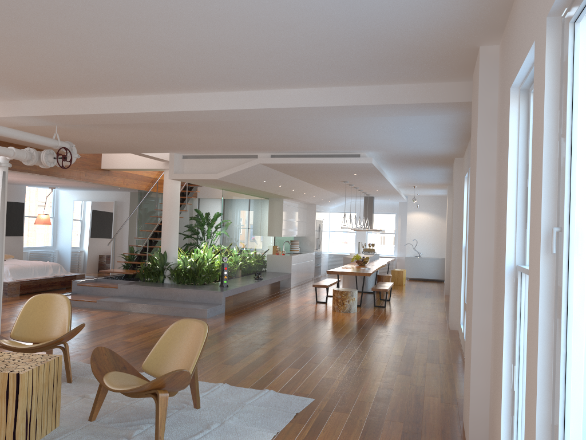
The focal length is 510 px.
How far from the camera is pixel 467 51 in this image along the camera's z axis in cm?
359

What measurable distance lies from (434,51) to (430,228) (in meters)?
13.4

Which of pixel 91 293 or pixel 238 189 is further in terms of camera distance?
pixel 238 189

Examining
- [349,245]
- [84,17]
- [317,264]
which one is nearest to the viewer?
[84,17]

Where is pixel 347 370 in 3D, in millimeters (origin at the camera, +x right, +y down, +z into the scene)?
(579, 1615, 5435)

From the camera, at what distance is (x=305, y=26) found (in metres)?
3.26

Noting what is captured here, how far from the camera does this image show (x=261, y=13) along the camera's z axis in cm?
308

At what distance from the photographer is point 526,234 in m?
2.79

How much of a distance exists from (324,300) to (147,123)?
601 centimetres

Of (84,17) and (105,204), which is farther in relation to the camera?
(105,204)

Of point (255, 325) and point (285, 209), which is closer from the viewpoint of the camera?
point (255, 325)

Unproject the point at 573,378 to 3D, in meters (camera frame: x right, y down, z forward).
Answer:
(0.94, 0.53, 1.70)

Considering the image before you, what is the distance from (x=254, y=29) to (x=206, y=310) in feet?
18.7

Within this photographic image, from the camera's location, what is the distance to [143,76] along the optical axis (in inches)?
177

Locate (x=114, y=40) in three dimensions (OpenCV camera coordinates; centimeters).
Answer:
(-128, -128, 363)

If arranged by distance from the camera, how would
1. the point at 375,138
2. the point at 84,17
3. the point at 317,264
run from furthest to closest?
the point at 317,264
the point at 375,138
the point at 84,17

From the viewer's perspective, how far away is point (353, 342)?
6811 mm

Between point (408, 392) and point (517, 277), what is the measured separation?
7.84 feet

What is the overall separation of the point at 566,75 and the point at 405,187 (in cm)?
1194

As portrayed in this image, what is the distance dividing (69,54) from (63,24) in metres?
0.64

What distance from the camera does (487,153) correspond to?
346cm

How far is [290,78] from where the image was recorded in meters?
4.38

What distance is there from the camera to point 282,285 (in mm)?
13006
